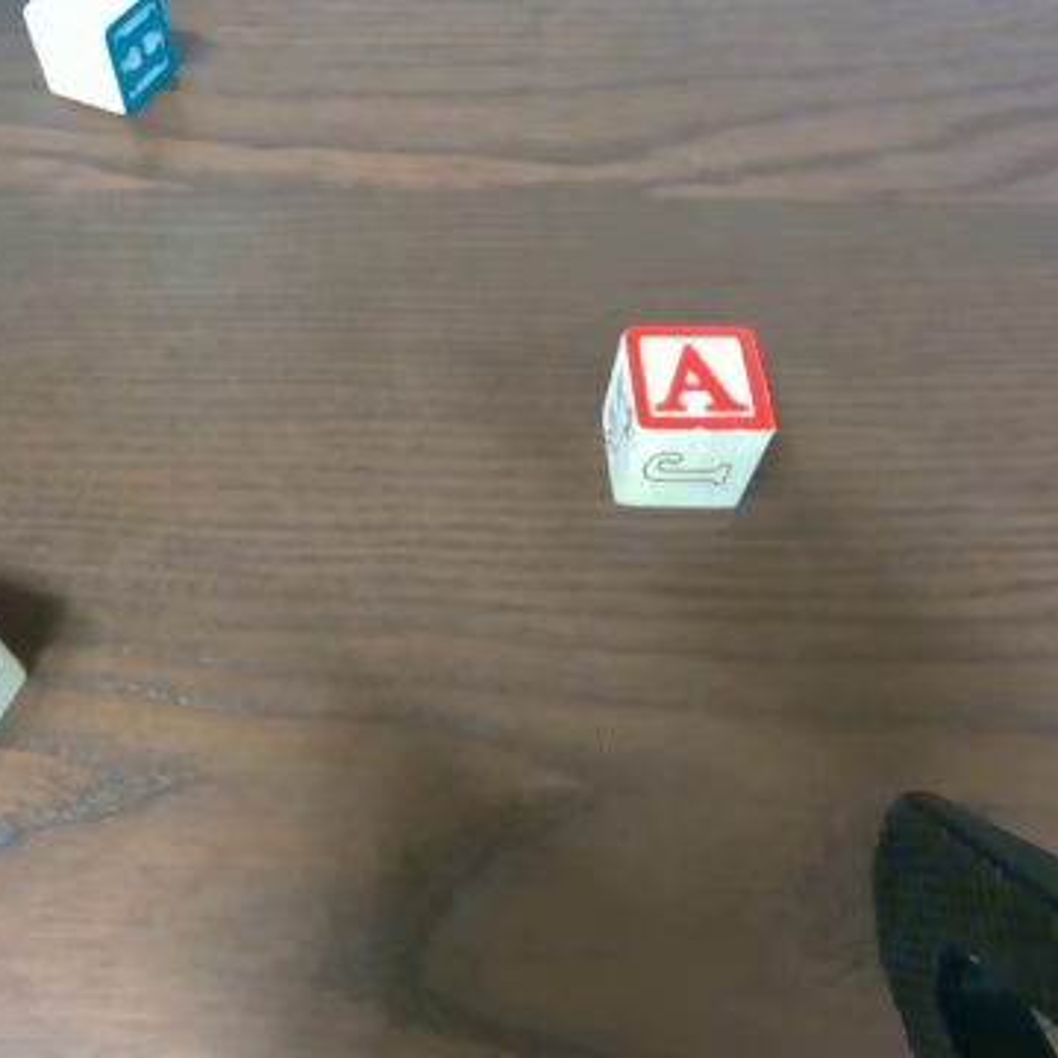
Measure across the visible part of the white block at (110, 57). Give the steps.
True size ≈ 4.2 cm
Edge pixels: (39, 57), (174, 57)
Size in the image = 174 - 39 = 135 px
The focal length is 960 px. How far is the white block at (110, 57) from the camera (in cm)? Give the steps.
Depth = focal length * true size / size in the image = 960 * 4.2 / 135 = 29.9 cm
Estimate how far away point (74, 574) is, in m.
0.219
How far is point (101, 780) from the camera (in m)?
0.193
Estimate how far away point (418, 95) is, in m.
0.310
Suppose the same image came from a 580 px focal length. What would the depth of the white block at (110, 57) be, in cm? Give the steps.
Depth = focal length * true size / size in the image = 580 * 4.2 / 135 = 18.0 cm
